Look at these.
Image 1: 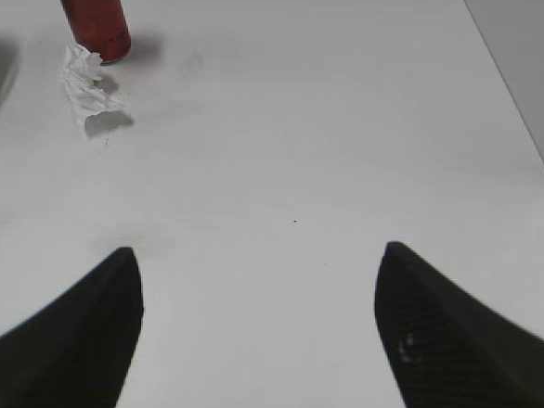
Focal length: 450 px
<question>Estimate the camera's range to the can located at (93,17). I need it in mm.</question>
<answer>448 millimetres, roughly.</answer>
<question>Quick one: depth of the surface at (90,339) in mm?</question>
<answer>Looks like 89 millimetres.</answer>
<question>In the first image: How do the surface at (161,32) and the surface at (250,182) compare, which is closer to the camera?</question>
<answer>Should be the surface at (250,182).</answer>
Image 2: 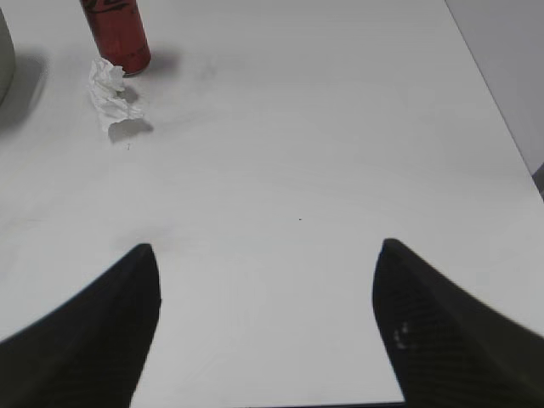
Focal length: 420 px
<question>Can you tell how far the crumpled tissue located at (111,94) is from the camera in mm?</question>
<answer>About 453 millimetres from the camera.</answer>
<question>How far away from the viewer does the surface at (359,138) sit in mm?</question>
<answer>About 448 millimetres.</answer>
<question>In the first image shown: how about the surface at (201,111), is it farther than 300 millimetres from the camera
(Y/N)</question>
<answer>Y</answer>
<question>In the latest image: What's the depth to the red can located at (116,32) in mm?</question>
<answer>It's about 458 millimetres away.</answer>
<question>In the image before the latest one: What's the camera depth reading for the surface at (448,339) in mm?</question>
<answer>About 83 millimetres from the camera.</answer>
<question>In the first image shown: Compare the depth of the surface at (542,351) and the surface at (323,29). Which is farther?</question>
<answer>The surface at (323,29) is more distant.</answer>
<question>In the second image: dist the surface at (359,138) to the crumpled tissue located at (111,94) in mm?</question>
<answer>~271 millimetres</answer>
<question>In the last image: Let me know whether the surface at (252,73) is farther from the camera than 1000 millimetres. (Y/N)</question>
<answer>N</answer>
